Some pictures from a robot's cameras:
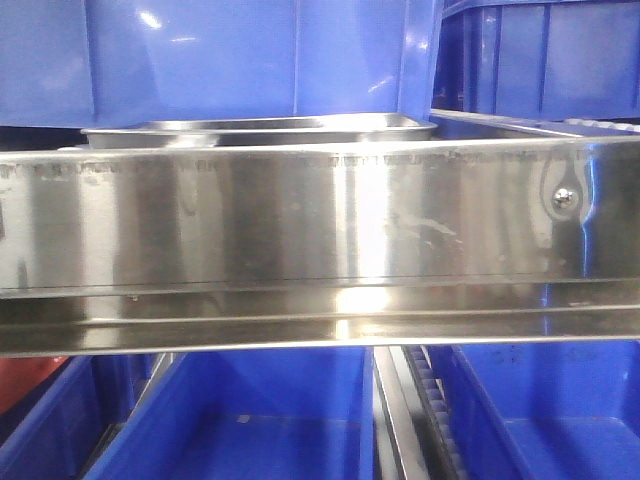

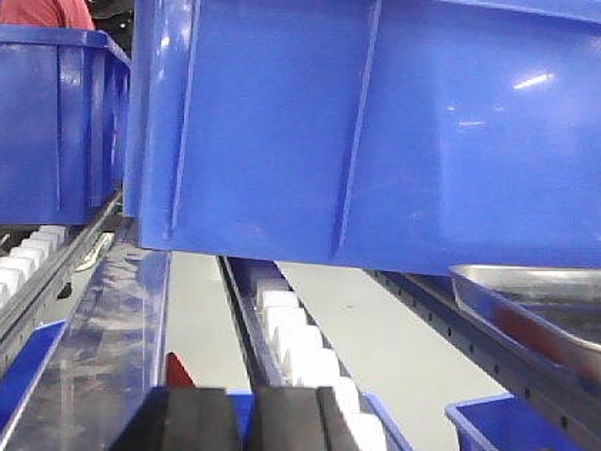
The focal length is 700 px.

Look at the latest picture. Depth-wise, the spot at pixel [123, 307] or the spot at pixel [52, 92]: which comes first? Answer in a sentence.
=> The nearer one is the spot at pixel [123, 307].
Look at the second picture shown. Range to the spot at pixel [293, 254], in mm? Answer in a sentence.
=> It's roughly 436 mm from the lens.
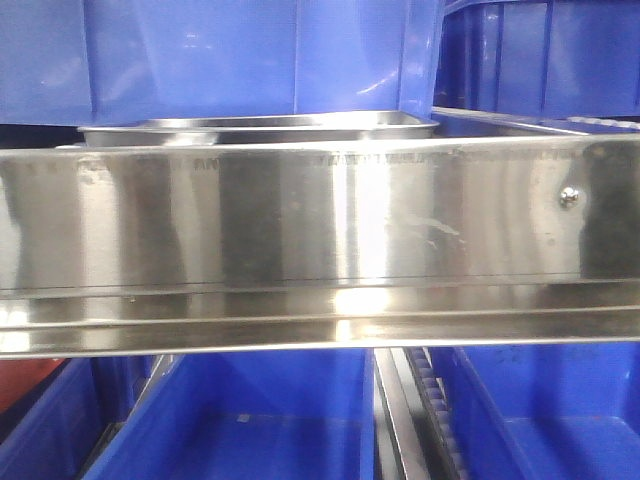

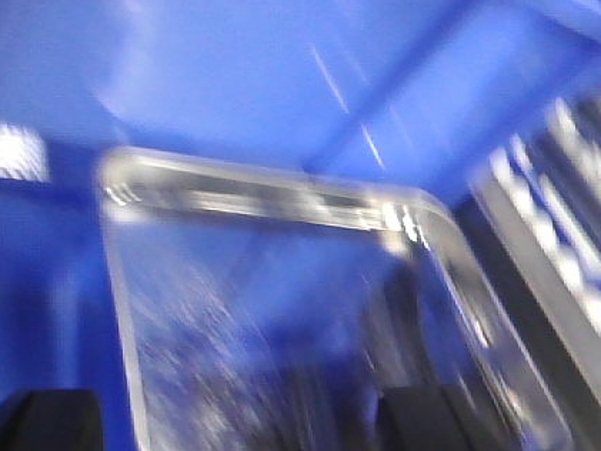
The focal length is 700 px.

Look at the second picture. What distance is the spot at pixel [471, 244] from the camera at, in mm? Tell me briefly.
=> 455 mm or so.
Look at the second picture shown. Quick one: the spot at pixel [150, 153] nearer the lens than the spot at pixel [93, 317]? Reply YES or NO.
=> NO.
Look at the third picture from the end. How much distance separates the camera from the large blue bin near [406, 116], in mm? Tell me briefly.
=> 426 mm, roughly.
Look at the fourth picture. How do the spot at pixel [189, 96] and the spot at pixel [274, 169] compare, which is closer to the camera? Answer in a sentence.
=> The spot at pixel [189, 96] is nearer.
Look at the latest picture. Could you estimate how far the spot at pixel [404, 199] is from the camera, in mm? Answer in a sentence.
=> The camera is 491 mm from the spot at pixel [404, 199].
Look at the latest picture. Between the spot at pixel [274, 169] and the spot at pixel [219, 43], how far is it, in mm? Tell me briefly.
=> About 108 mm, straight-line.
